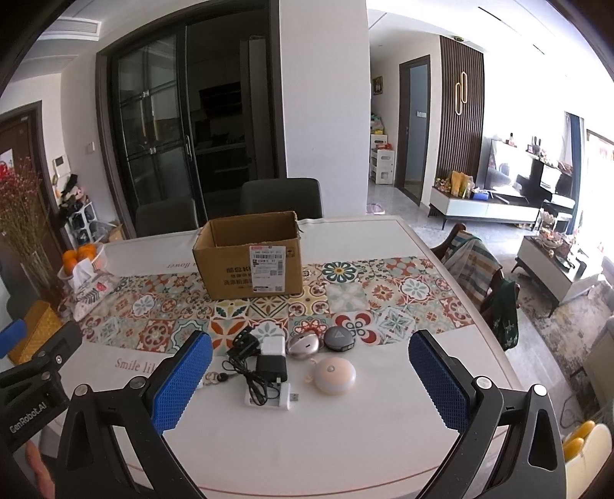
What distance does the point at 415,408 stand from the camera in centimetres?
32.0

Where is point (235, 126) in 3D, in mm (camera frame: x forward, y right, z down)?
(3059, -1151, -2115)

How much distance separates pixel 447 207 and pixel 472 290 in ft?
6.796

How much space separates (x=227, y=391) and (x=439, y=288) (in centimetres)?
55.6

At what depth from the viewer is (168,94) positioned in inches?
47.72

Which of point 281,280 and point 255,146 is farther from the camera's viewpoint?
point 255,146

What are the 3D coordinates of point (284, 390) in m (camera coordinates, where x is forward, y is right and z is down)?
(0.355, -0.044, 0.211)

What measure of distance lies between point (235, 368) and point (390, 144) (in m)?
4.140

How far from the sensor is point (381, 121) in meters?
3.538

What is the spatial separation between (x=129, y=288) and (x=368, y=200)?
302.1 centimetres

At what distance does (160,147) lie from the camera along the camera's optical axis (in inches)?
57.42

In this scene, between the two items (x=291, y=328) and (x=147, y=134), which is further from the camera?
(x=147, y=134)

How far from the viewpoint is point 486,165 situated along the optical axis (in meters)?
2.267

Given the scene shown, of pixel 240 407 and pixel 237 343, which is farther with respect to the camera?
pixel 237 343

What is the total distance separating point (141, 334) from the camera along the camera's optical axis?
17.96 inches

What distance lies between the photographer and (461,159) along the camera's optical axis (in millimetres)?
2275

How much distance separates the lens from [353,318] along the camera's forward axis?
50.1 centimetres
